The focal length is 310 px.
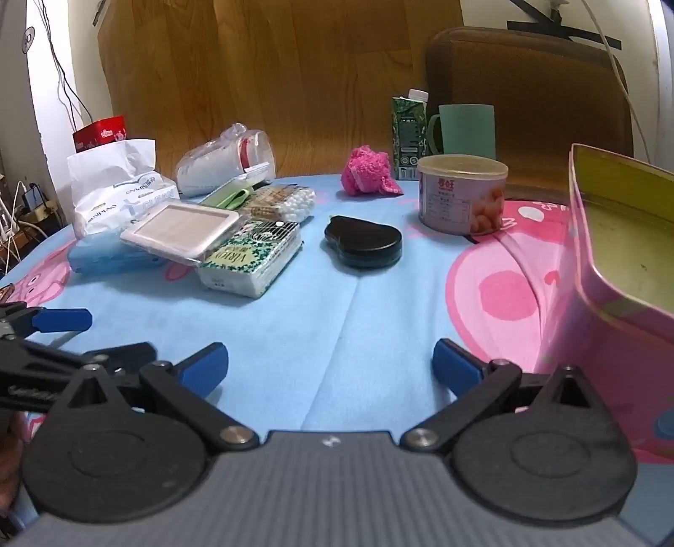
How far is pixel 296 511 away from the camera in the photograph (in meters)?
0.038

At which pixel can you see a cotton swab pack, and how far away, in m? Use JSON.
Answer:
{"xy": [282, 202], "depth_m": 0.286}

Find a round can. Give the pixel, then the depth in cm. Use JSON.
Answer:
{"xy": [464, 194], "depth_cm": 22.8}

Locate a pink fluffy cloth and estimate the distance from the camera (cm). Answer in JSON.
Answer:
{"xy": [367, 171], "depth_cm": 33.6}

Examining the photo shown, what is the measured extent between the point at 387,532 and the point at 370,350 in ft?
0.422

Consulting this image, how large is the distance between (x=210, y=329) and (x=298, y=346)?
0.063 metres

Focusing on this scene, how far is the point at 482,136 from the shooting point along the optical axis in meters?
0.352

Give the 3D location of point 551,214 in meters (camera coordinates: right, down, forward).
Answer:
(0.239, -0.059, 0.272)

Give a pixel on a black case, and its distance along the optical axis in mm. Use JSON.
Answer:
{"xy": [362, 248], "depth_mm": 221}

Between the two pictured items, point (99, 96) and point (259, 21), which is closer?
point (259, 21)

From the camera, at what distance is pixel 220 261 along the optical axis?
0.218m

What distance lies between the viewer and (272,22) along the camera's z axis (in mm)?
395

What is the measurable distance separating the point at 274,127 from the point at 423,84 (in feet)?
0.870

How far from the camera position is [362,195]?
0.371 metres

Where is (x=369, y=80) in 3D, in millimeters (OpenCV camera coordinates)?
(63, -296, 423)

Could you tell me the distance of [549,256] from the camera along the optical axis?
8.24 inches

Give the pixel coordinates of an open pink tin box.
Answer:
(624, 261)

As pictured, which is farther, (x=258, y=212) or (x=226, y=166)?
(x=226, y=166)

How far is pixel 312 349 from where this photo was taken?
0.168m

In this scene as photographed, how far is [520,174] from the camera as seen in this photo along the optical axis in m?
0.390

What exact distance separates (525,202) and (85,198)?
1.810ft

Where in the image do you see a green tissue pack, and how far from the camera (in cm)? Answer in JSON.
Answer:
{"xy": [253, 261], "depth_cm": 21.1}

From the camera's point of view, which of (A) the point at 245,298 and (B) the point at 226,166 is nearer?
(A) the point at 245,298
